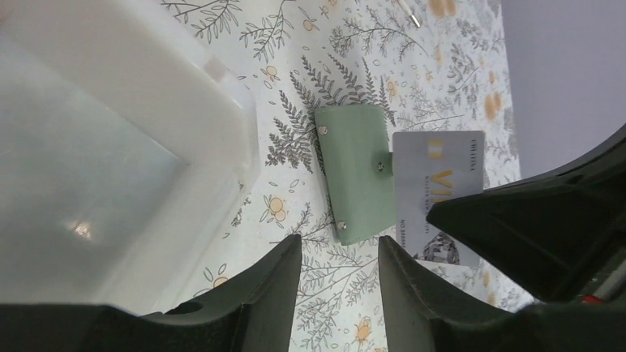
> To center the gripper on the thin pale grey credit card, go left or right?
right
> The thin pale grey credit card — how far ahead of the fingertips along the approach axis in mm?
68 mm
